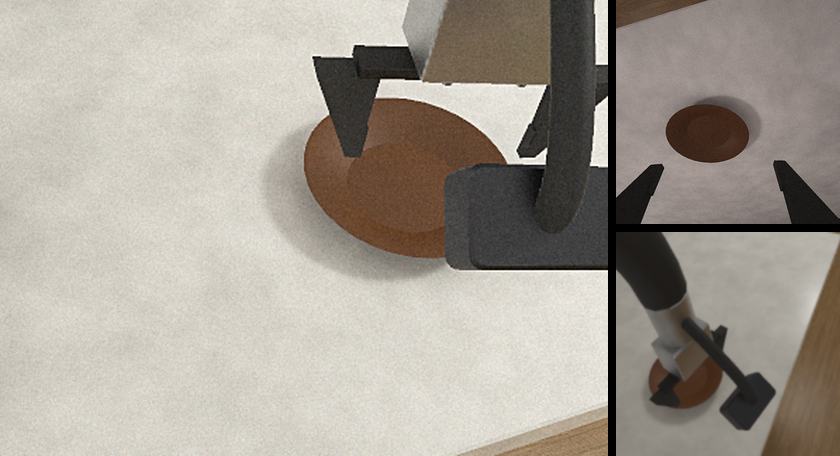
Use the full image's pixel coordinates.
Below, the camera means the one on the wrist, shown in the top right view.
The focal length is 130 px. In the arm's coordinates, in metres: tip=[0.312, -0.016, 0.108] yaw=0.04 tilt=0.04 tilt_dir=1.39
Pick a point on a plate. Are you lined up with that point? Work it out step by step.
Plate: at (707, 133)
Spot straight below the gripper: (723, 88)
Offset right in the image ≈ -0.037 m
Offset up in the image ≈ -0.093 m
Image right, in the arm's axes = (cos(yaw), sin(yaw)) = (cos(0.04), sin(0.04)) = (0.999, 0.040)
Image up, in the arm's axes = (-sin(yaw), cos(yaw)) = (-0.040, 0.999)
Move = offset right * image right + offset up * image up = -0.037 * (0.999, 0.040) + (-0.093) * (-0.040, 0.999) = (-0.033, -0.094) m
Goal = tip + move = (0.312, -0.016) + (-0.033, -0.094) = (0.279, -0.110) m
Distance to move = sqrt((-0.033)^2 + (-0.094)^2) = 0.100 m
Lined up (within 0.02 m)? 0.100 >= 0.02, so no
